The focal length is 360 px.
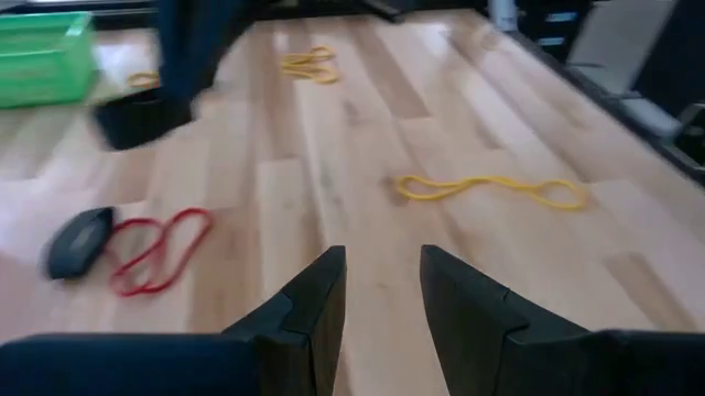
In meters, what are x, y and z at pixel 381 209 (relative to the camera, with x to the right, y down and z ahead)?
(0.020, 0.007, 0.273)

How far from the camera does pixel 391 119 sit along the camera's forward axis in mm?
359

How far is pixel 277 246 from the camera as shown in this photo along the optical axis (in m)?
0.248

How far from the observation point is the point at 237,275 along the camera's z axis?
0.231 m

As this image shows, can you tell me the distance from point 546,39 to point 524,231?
1.818 ft

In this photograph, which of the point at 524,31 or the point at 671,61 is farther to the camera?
the point at 671,61

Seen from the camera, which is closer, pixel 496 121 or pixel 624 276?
pixel 624 276

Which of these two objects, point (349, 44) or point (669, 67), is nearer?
point (349, 44)

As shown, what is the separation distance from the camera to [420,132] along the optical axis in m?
0.344

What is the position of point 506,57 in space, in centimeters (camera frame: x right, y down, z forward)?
(19.8, -18.8, 46.4)

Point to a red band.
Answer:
(166,248)

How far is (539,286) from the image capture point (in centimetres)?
22.8

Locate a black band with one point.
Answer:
(76, 242)

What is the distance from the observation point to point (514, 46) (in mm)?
489

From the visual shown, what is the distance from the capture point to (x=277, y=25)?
53.0 centimetres

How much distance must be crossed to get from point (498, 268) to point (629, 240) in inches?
4.15

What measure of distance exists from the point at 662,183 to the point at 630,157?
0.035m

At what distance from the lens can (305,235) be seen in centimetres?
25.4

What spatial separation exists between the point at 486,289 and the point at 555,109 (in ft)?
1.229
